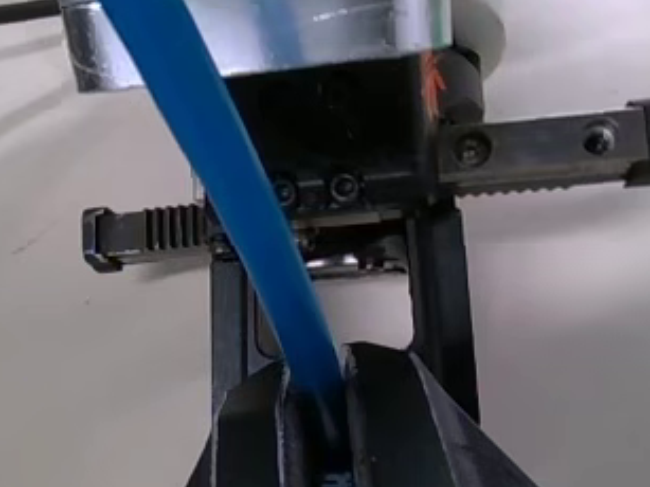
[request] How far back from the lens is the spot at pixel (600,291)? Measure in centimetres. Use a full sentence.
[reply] The spot at pixel (600,291) sits 18.9 cm from the camera.
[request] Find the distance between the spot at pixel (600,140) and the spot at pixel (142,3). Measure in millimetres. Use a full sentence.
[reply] The straight-line distance between the spot at pixel (600,140) and the spot at pixel (142,3) is 99 mm.
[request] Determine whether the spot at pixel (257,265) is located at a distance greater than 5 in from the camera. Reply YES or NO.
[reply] NO
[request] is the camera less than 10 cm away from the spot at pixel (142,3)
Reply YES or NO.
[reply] YES
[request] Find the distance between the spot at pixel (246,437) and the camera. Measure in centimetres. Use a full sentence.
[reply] The depth of the spot at pixel (246,437) is 7.8 cm.
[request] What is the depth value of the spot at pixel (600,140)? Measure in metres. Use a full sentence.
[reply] The range from the camera to the spot at pixel (600,140) is 0.145 m.
